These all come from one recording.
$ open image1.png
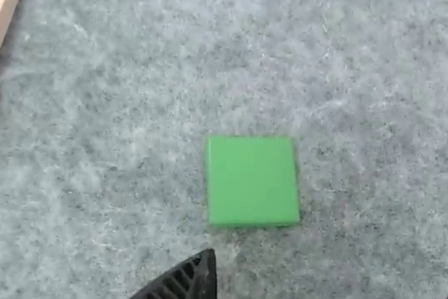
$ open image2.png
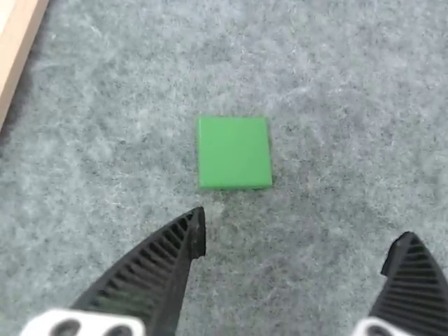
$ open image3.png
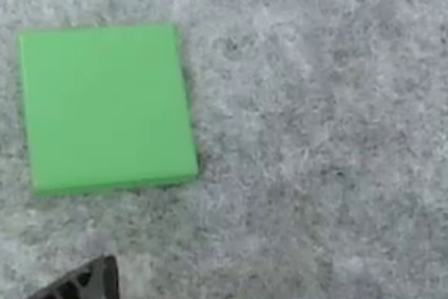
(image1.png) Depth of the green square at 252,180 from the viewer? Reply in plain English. About 15.8 cm from the camera.
